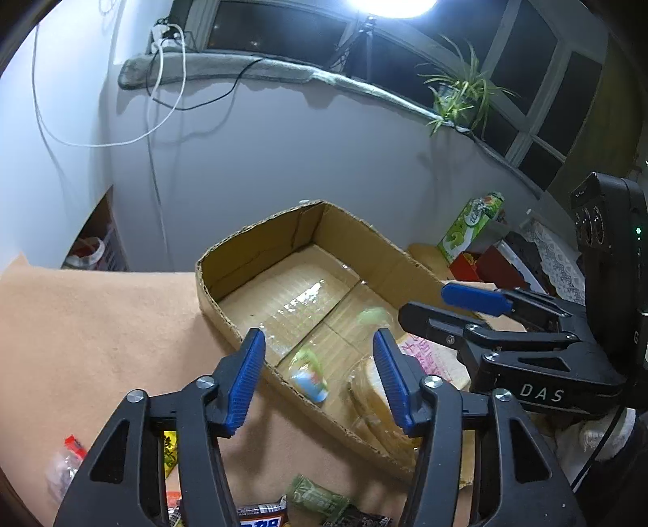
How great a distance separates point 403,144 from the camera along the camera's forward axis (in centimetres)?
56.3

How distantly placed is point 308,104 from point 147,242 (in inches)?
23.10

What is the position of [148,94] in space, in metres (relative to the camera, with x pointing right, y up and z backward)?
(-0.362, 0.369, -0.331)

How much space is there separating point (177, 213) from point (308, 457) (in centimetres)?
63.9

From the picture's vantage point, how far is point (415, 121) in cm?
51.5

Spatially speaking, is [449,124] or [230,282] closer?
[230,282]

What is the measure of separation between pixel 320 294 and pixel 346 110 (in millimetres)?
449

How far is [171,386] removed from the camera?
0.494ft

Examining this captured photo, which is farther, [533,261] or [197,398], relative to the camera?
[533,261]

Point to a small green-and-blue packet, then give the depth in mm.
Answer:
(309, 374), 169 mm

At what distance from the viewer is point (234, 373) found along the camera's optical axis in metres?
0.079

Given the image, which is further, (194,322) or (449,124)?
(449,124)

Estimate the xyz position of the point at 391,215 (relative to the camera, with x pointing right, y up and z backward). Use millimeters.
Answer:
(224, 170, -743)

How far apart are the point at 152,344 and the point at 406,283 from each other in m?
0.249

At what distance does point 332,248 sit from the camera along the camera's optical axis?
28.8cm

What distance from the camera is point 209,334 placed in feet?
0.627

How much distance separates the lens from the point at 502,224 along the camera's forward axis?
2.377 ft

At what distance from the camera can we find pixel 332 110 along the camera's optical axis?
47.3cm
